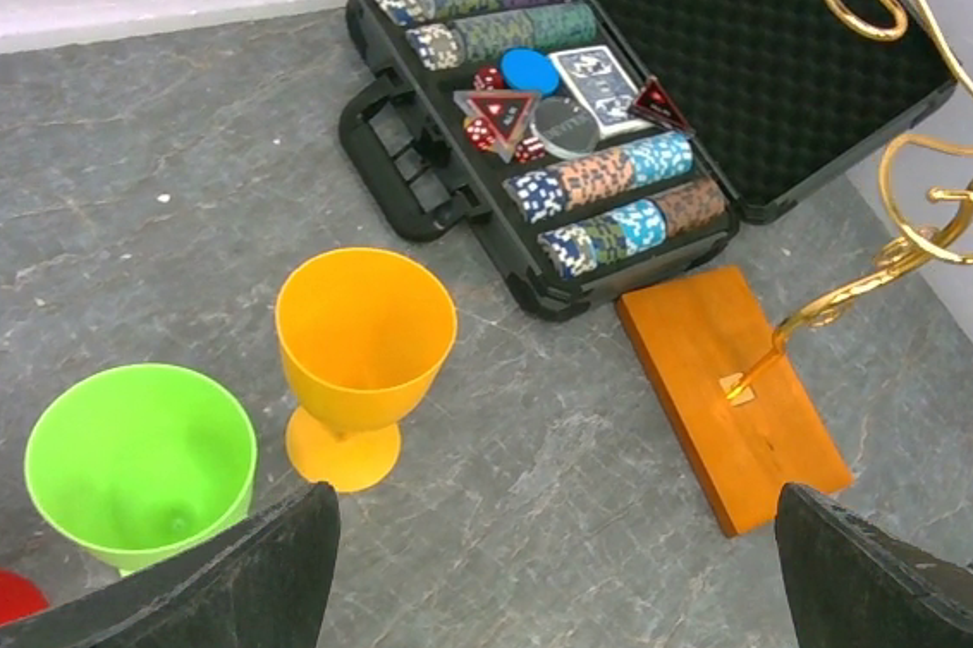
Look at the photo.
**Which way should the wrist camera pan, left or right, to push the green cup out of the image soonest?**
right

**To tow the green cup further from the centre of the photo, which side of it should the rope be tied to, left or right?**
left

